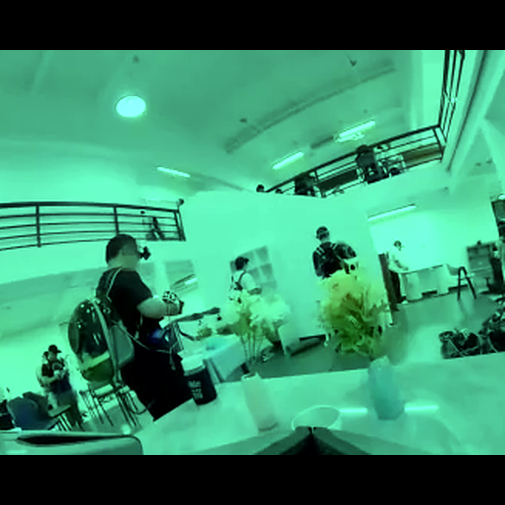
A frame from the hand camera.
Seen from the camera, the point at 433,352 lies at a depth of 1.8 meters.
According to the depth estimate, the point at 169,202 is 5.7 meters from the camera.
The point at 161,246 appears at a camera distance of 5.0 meters.
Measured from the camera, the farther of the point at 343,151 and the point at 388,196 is the point at 343,151.
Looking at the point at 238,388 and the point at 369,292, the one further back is the point at 238,388.
